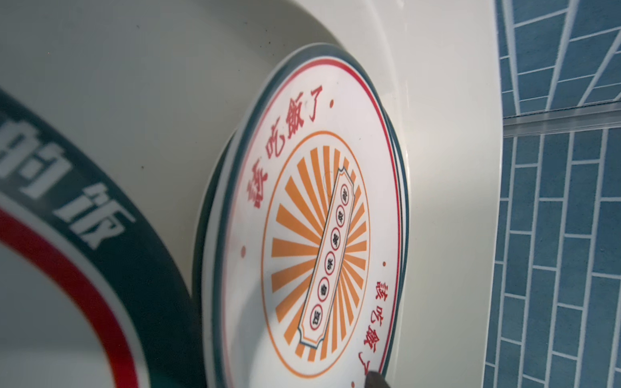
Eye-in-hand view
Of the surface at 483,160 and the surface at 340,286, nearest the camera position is the surface at 340,286.
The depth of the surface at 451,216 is 0.25m.
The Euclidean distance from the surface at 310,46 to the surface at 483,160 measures 0.18m.
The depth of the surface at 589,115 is 0.50m.
